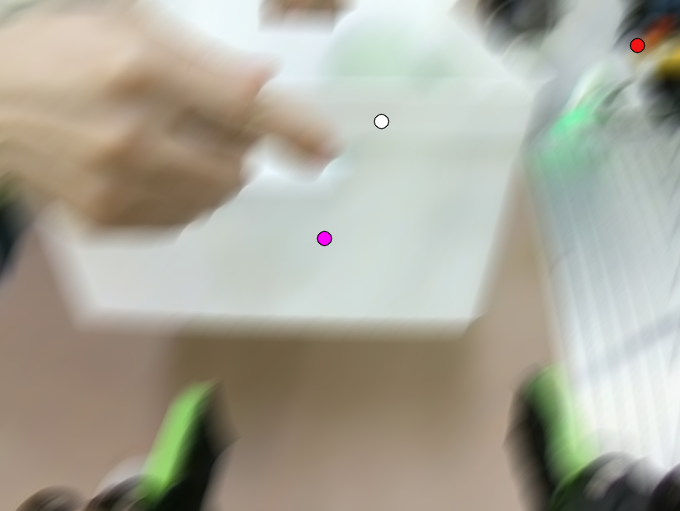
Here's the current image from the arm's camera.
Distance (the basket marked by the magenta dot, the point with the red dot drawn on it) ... 87.8 cm
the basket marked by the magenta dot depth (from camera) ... 30.3 cm
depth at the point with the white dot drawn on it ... 25.3 cm
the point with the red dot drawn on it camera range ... 87.0 cm
